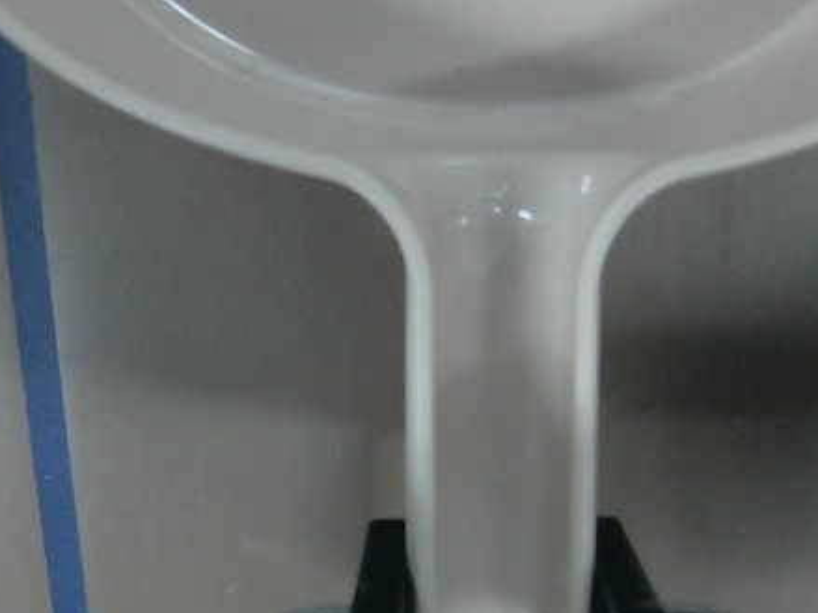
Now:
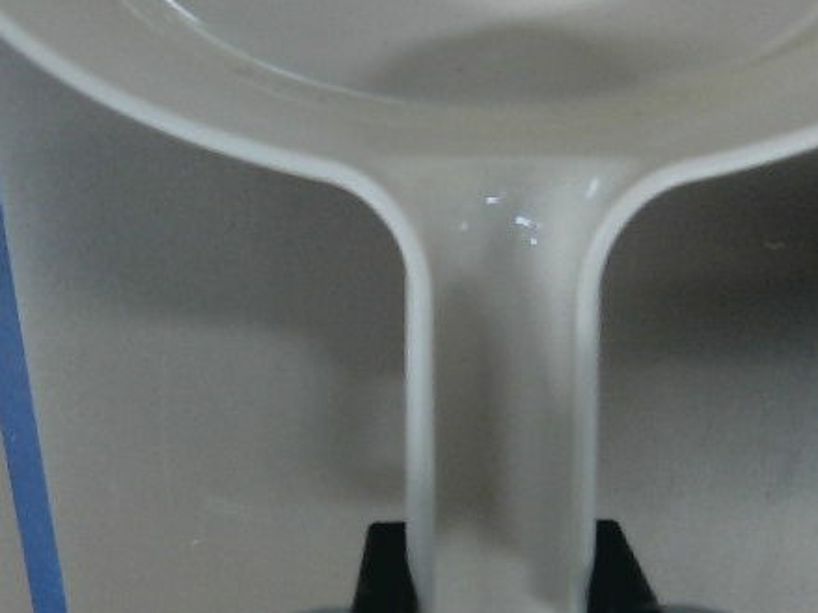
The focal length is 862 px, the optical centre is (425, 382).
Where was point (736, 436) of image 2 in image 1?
[804, 471]
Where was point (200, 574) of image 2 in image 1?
out of view
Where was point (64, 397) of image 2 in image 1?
[99, 434]
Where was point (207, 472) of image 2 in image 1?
[244, 512]
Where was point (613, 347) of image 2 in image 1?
[670, 376]
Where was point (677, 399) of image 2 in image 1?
[739, 431]
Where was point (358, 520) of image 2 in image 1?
hidden
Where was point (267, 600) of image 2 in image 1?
out of view
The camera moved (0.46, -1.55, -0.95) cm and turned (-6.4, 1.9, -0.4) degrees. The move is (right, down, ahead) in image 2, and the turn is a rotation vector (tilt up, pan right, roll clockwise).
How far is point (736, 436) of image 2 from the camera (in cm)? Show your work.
Same point in image 1: (804, 471)
Lens distortion: small
Without the rotation = (804, 471) rotated by (6.4, -1.9, 0.4) degrees = (768, 376)
Disparity in y = 376 − 436 = -60 px
Pixels from centre = 376 − 382 = -6 px
Depth = (focal length × move down − pixels from centre × move ahead) ÷ disparity = (862 × (-1.55) − (-6) × (-0.95)) ÷ (-60) = (-1336.1 − 5.7) ÷ (-60) = -1341.8 ÷ (-60) = 22.4 cm
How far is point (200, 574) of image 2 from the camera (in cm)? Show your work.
Same point in image 1: out of view, so can't triangulate
Depth ≈ 23.8 cm
